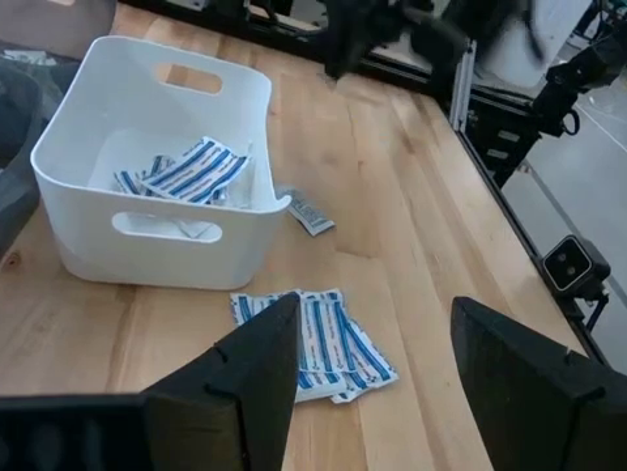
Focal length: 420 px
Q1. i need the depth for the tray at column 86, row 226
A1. Around 0.236 m.

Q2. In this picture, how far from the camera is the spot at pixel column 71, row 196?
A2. Around 0.219 m.

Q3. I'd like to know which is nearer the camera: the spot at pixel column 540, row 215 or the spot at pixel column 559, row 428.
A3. The spot at pixel column 559, row 428.

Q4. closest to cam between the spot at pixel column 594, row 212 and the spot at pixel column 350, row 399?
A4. The spot at pixel column 350, row 399.

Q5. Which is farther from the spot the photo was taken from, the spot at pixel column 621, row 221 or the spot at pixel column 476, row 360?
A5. The spot at pixel column 621, row 221.

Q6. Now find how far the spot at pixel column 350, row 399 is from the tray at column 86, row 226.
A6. Around 0.182 m.

